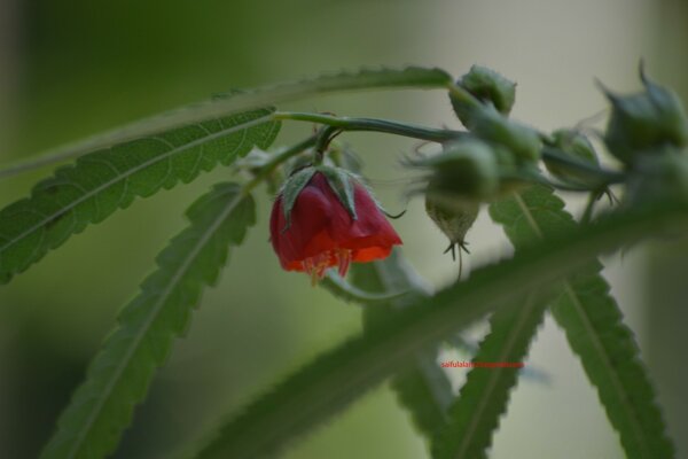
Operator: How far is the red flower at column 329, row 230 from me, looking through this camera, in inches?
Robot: 10.1 in
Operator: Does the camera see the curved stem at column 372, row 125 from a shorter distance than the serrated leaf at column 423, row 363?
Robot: yes
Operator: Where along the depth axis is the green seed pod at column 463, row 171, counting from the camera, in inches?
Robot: 8.3 in
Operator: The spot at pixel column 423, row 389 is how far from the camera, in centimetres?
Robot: 31.4 cm
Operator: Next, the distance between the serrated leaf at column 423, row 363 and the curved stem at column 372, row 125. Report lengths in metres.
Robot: 0.085 m
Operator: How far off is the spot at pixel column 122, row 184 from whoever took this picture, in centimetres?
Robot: 26.3 cm
